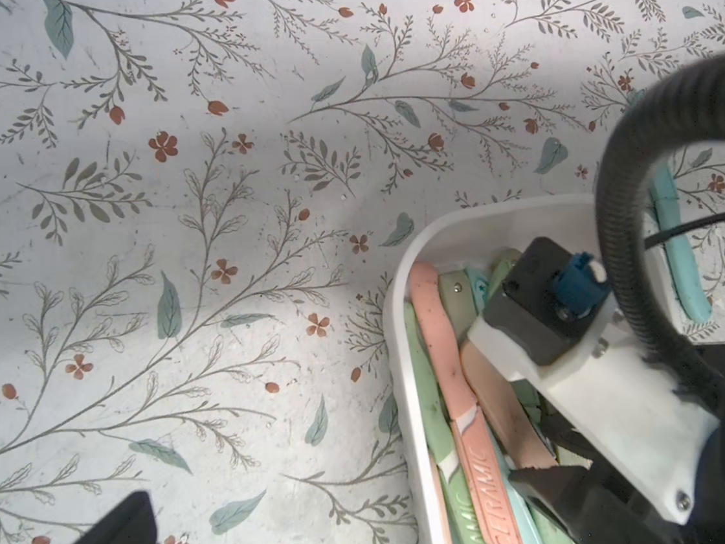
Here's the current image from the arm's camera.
<question>Out of the teal knife near column 679, row 254 and the pink sheathed knife near column 451, row 362, which is closer to the end effector?</question>
<answer>pink sheathed knife</answer>
